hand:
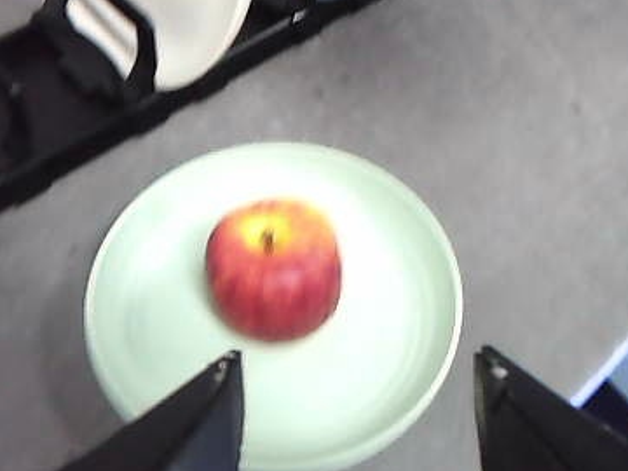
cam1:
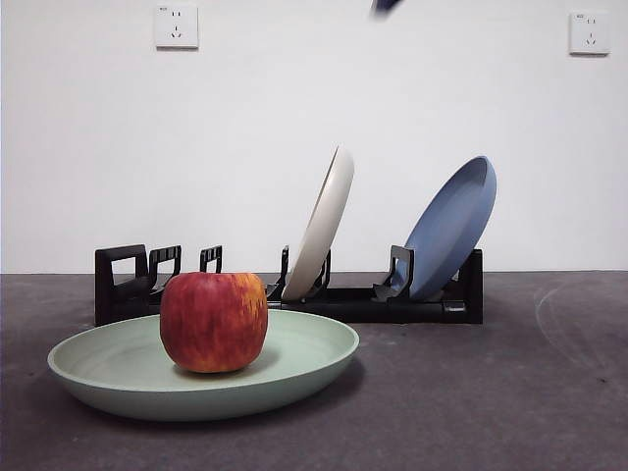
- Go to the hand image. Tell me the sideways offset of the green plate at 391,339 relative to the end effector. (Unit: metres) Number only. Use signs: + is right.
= 0.017
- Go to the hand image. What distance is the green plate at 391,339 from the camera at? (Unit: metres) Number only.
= 0.434
